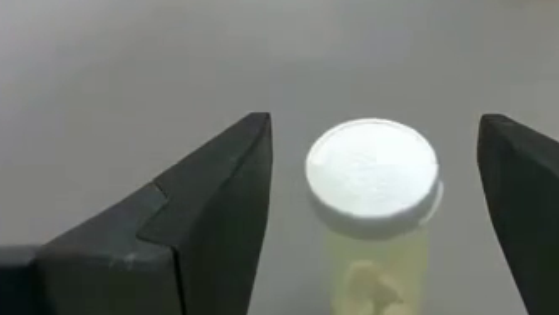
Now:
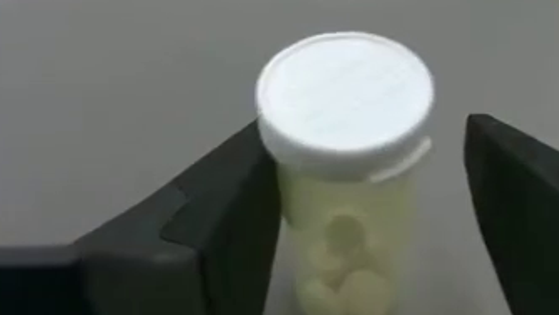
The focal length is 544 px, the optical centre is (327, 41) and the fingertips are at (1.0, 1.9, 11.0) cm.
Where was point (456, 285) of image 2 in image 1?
out of view
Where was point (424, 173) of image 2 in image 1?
[441, 218]
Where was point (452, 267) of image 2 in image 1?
[473, 302]
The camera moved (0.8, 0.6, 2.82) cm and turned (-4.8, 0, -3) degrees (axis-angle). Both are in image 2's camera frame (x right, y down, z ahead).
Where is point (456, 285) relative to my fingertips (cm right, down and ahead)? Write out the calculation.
Match in image 1: out of view, so can't triangulate
Depth by eye ≈ 12.2 cm
Right of the camera = (x - centre x) * depth / focal length = (456 - 327) * 12.2 / 544 = 2.9 cm
Down from the camera = (y - centre y) * depth / focal length = (285 - 41) * 12.2 / 544 = 5.5 cm
From the fingertips = (right, down, depth) - fingertips = (2.9, 5.5, 12.2) - (1.0, 1.9, 11.0) = (1.9, 3.6, 1.2) cm
If I closed now, would that point be between the fingertips? no
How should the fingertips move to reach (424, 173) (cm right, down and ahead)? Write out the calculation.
Match in image 1: (441, 218)
Lens distortion: small
Corrected for the turn = (441, 218) rotated by (4.8, 0, 3) degrees = (430, 174)
Parallax in x = 430 - 424 = 6 px, too small to triangulate
Depth by eye ≈ 14.6 cm
Right of the camera = (x - centre x) * depth / focal length = (424 - 327) * 14.6 / 544 = 2.6 cm
Down from the camera = (y - centre y) * depth / focal length = (173 - 41) * 14.6 / 544 = 3.5 cm
From the fingertips = (right, down, depth) - fingertips = (2.6, 3.5, 14.6) - (1.0, 1.9, 11.0) = (1.6, 1.6, 3.6) cm
If I closed now, would that point be between the fingertips? no
